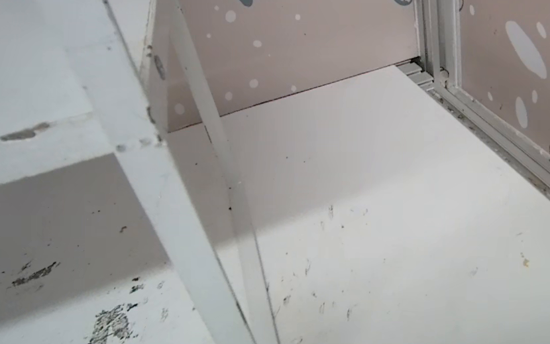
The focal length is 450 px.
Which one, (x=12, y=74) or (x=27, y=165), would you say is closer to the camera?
(x=27, y=165)

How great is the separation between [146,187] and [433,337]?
0.167m

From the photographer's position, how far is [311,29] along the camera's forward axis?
0.492m

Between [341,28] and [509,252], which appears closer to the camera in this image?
[509,252]

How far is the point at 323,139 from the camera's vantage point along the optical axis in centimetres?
39.9

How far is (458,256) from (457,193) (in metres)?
0.057

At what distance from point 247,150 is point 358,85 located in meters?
0.133

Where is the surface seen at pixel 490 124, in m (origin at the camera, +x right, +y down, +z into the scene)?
(0.226, -0.047, 0.434)

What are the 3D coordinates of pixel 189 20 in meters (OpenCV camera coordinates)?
(-0.077, -0.140, 0.477)

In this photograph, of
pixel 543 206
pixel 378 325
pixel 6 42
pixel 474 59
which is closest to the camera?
pixel 6 42

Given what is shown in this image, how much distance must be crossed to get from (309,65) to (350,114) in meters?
0.114

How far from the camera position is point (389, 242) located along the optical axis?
284 mm

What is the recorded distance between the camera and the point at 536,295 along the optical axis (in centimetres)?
22.0

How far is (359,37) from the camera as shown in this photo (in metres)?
0.501

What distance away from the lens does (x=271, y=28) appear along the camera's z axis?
1.601ft

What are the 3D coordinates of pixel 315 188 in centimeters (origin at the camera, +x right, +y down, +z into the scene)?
(3.3, 1.2, 34.9)

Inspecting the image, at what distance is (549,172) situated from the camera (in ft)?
1.169

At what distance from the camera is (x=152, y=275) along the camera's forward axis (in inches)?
12.83

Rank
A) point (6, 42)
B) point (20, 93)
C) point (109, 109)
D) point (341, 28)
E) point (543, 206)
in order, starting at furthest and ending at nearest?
point (341, 28)
point (543, 206)
point (6, 42)
point (20, 93)
point (109, 109)

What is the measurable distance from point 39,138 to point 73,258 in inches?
10.34

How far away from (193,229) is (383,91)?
1.118 ft

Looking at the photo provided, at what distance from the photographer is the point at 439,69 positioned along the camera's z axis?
0.502 metres

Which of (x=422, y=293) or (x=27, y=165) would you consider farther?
(x=422, y=293)
